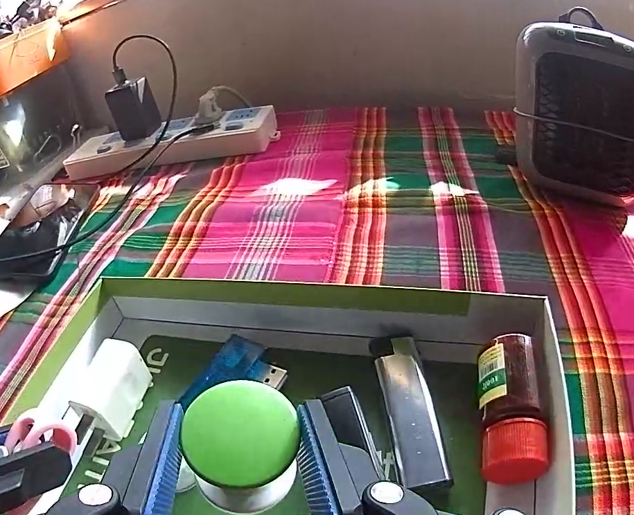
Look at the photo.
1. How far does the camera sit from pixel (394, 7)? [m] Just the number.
0.431
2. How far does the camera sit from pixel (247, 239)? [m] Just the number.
0.299
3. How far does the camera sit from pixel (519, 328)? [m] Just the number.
0.186
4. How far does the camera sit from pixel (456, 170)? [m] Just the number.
0.348
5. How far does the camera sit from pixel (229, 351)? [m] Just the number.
0.198
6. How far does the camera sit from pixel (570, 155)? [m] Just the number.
0.277
